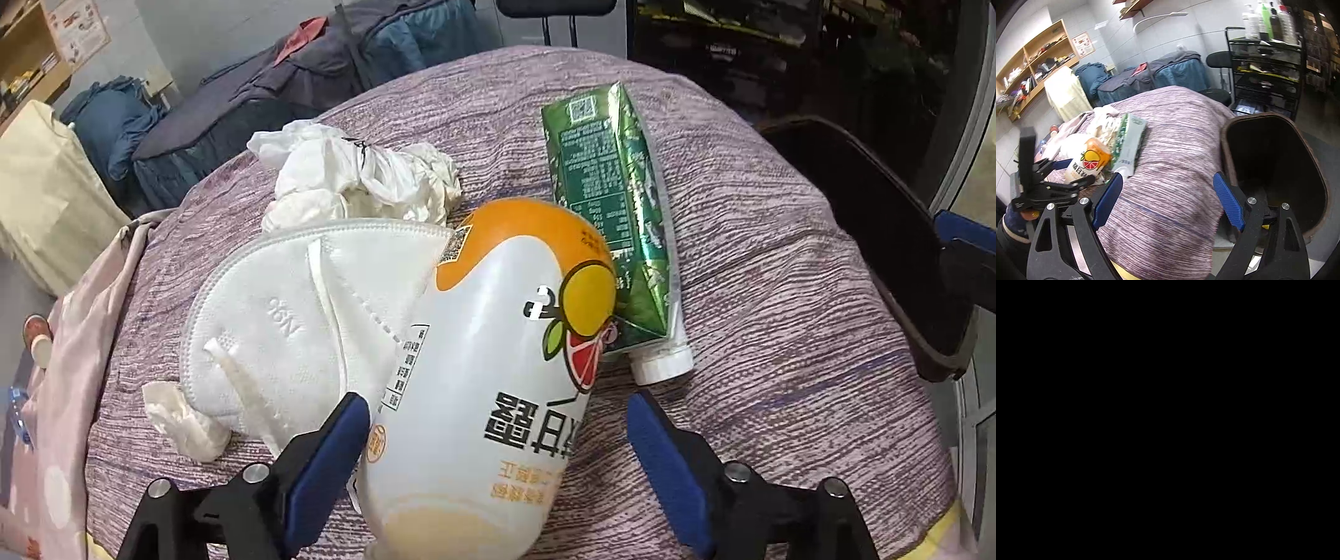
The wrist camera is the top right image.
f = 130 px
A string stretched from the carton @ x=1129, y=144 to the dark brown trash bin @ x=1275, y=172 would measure 44.0 centimeters.
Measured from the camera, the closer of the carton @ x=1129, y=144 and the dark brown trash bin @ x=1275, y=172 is the carton.
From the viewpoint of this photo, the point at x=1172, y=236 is 12.1 centimeters away.
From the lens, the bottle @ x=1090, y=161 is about 21.0 centimeters away.
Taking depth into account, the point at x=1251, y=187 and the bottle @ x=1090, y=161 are 53.5 centimeters apart.
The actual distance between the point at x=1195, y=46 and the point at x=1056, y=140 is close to 133.4 centimeters.
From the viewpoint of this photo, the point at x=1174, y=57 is 89.9 centimeters away.
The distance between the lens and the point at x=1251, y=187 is 42.0 centimeters.
